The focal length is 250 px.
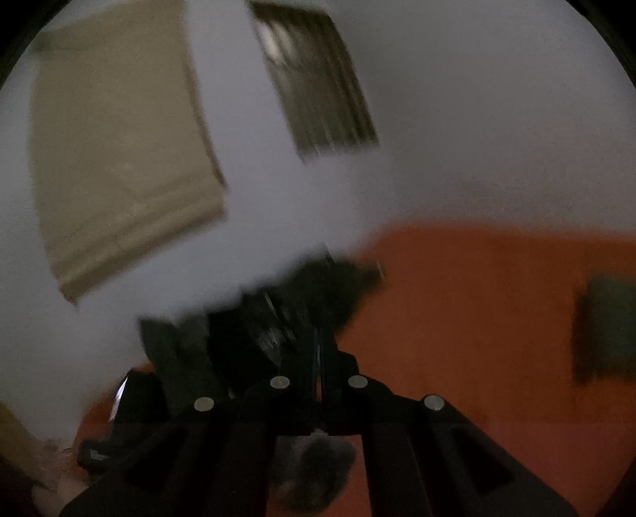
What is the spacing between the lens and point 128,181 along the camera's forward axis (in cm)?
51.1

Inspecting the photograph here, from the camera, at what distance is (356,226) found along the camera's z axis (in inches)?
44.72

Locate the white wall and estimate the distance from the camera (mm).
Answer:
(477, 119), 709 mm

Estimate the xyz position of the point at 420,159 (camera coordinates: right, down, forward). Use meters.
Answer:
(0.500, -0.529, 1.014)

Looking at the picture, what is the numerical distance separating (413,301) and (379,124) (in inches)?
37.68

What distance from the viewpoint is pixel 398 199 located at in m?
1.221

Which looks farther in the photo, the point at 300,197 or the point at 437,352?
the point at 300,197

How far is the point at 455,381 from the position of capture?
356 mm

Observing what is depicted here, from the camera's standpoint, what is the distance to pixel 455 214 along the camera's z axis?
3.302ft

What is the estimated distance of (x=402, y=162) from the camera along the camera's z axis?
109.6 cm

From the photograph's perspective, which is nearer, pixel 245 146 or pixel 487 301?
pixel 487 301

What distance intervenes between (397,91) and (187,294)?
124.6 cm

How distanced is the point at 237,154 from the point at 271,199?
8.33 inches

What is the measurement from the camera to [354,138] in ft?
3.589

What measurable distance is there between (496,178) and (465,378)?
2.840 ft

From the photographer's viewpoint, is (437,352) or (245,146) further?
(245,146)

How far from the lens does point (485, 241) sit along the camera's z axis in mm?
735

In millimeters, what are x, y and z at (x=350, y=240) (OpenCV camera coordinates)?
(159, -134, 1120)
